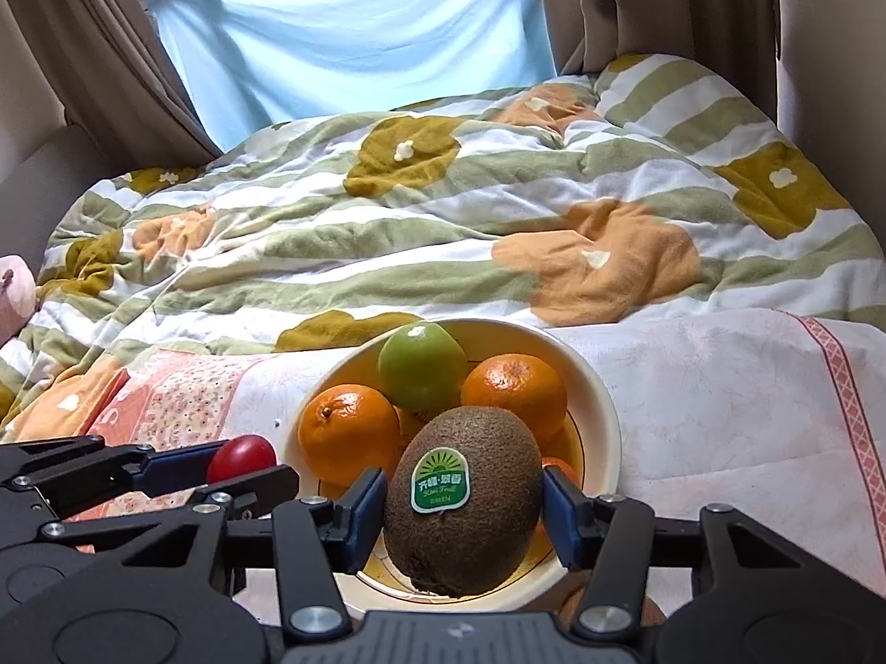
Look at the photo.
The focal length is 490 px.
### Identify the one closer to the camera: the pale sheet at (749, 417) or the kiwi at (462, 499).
The kiwi is in front.

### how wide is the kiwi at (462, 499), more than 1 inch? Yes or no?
Yes.

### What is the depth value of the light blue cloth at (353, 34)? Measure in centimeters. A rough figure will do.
I'd say 118 centimeters.

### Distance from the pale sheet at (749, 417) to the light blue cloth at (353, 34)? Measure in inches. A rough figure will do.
Somewhere around 56 inches.

